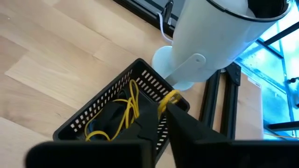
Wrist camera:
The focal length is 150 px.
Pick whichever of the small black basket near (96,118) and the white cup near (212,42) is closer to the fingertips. the white cup
